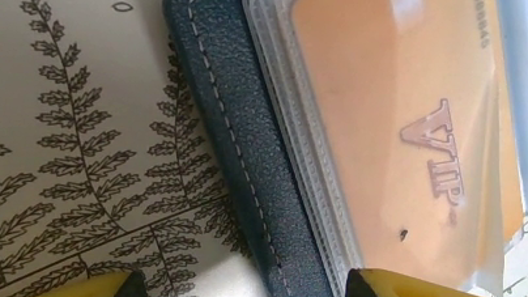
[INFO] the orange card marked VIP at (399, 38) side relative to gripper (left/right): right
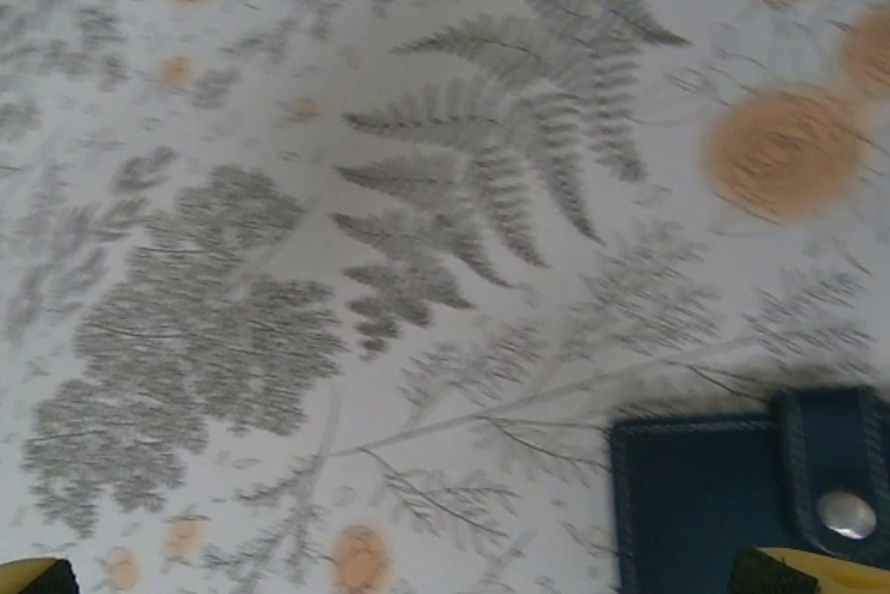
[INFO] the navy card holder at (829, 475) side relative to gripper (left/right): right
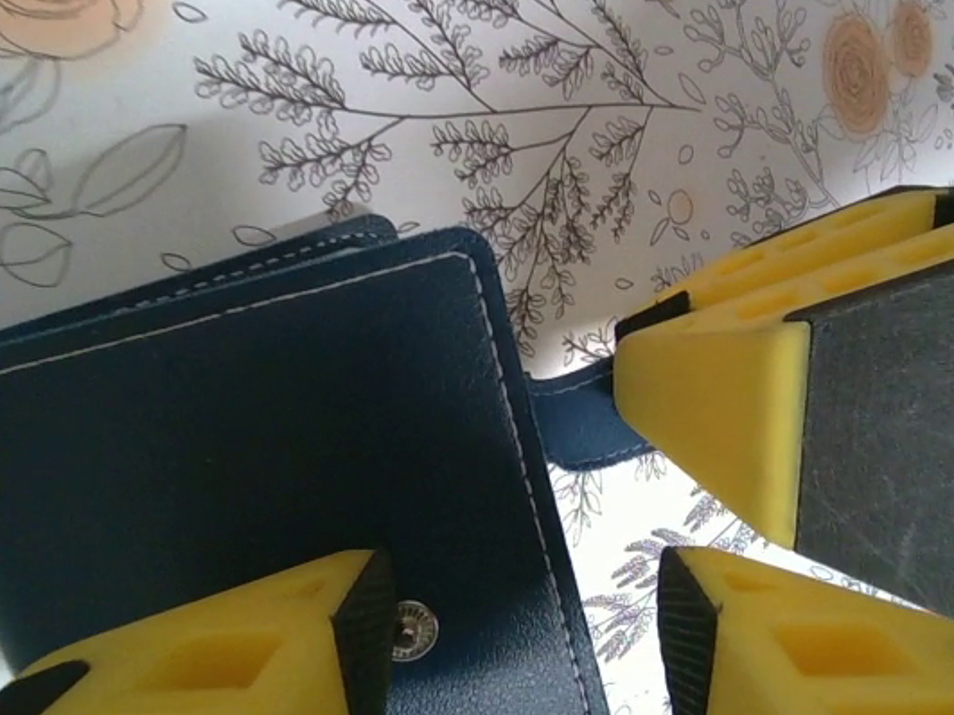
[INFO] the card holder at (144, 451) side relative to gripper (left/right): left
